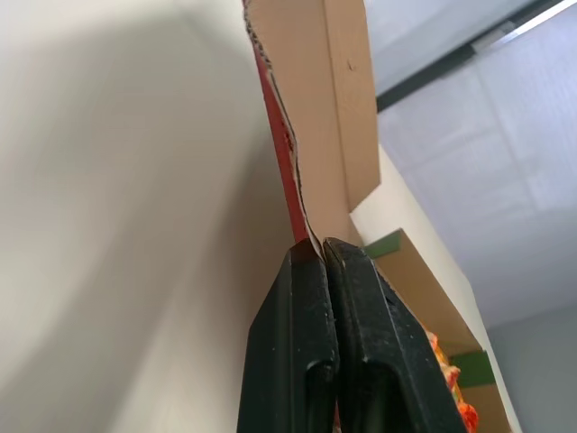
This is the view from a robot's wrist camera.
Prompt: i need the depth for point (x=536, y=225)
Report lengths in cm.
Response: 85.7 centimetres

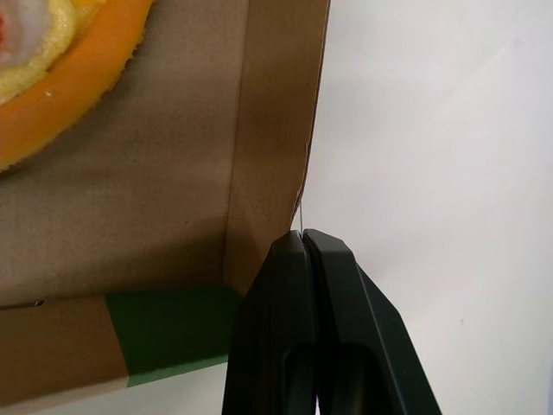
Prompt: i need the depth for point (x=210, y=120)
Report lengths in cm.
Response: 12.4 centimetres

